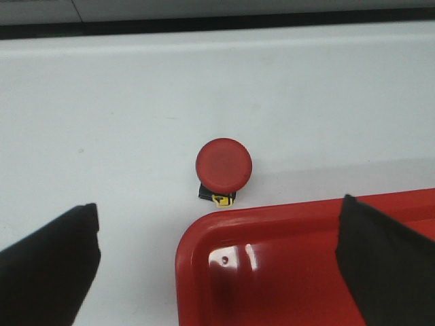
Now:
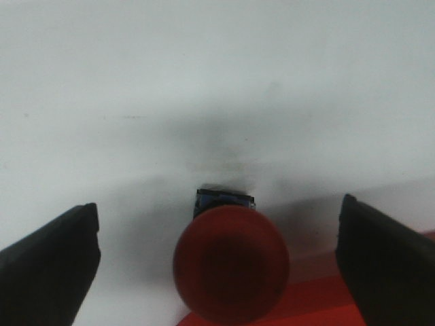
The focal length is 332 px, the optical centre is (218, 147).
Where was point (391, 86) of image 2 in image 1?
[324, 110]
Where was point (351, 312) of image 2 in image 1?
[299, 242]
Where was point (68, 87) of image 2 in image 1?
[135, 100]
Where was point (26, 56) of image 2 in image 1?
[113, 82]
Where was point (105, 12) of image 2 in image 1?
[159, 62]
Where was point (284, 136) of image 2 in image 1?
[259, 134]
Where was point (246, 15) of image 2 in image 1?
[239, 68]
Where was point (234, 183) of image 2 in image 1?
hidden
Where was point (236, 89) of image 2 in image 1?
[231, 106]
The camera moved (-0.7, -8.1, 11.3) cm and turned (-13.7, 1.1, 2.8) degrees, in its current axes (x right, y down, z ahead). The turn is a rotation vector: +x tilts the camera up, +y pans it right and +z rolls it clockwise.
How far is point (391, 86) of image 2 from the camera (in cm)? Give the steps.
Match in image 1: (324, 110)
Lens distortion: small
With the camera's turn undone = (324, 110) rotated by (13.7, -1.1, -2.8) degrees = (319, 21)
Disparity in x = 319 - 391 = -72 px
Pixels from centre = 319 - 218 = 101 px
Depth = (focal length * move right - pixels from centre * move ahead) / disparity = (332 * (-0.7) - 101 * 11.3) / (-72) = (-232.4 - 1141.3) / (-72) = -1373.7 / (-72) = 19.1 cm
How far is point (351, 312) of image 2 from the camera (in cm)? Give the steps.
Match in image 1: (299, 242)
Lens distortion: small
With the camera's turn undone = (299, 242) rotated by (13.7, -1.1, -2.8) degrees = (292, 156)
Disparity in y = 156 - 312 = -156 px
Pixels from centre = 156 - 147 = 9 px
Depth = (focal length * move down - pixels from centre * move ahead) / disparity = (332 * (-8.1) - 9 * 11.3) / (-156) = (-2689.2 - 101.7) / (-156) = -2790.9 / (-156) = 17.9 cm
